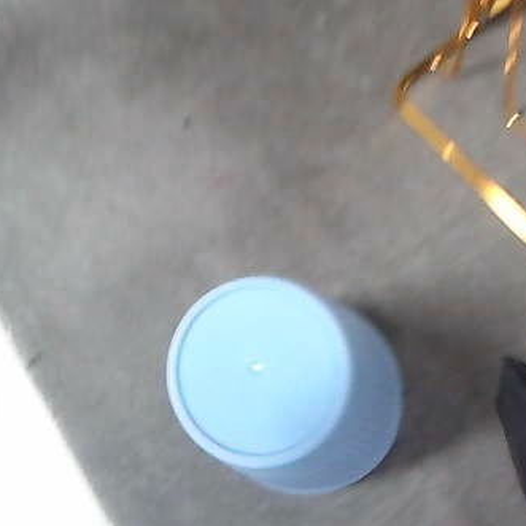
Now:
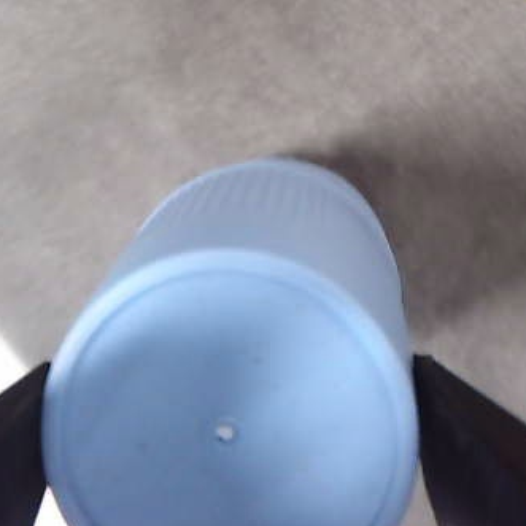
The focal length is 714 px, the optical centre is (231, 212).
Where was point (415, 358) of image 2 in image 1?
on the gripper
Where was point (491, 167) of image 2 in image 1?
[475, 336]
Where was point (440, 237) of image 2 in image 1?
[435, 389]
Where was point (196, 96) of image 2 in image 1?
[253, 265]
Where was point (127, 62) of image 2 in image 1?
[205, 238]
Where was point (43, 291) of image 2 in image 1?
[111, 409]
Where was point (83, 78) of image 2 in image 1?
[171, 247]
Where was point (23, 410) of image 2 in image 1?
on the gripper
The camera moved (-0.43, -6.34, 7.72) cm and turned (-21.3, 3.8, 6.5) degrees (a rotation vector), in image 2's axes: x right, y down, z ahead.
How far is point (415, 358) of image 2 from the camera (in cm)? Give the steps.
Same point in image 1: it moves with the camera, so can't triangulate
Estimated depth ~ 12.3 cm
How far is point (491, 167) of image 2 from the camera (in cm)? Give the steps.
Same point in image 1: (475, 336)
Lens distortion: small
Corrected for the turn = (475, 336) rotated by (21.3, -3.8, -6.5) degrees = (423, 42)
Disparity in y = 42 - 167 = -125 px
Pixels from centre = 42 - 212 = -170 px
Depth = (focal length * move down - pixels from centre * move ahead) / disparity = (714 * (-6.34) - (-170) * 7.72) / (-125) = (-4526.76 - (-1312.4)) / (-125) = -3214.36 / (-125) = 25.7 cm
